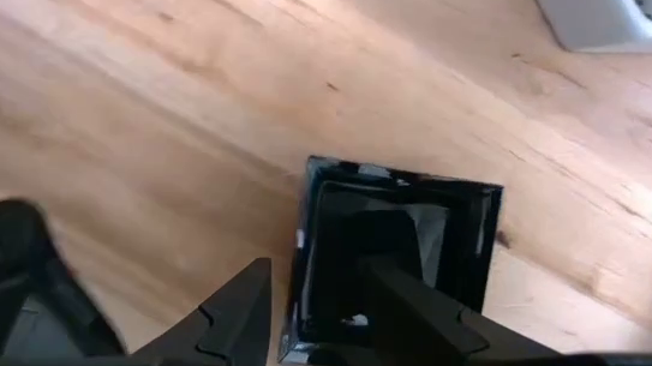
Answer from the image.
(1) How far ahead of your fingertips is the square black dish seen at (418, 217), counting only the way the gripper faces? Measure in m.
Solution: The forward offset of the square black dish seen at (418, 217) from the gripper's fingertips along the gripper's pointing direction is 0.019 m.
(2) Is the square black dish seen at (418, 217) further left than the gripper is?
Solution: no
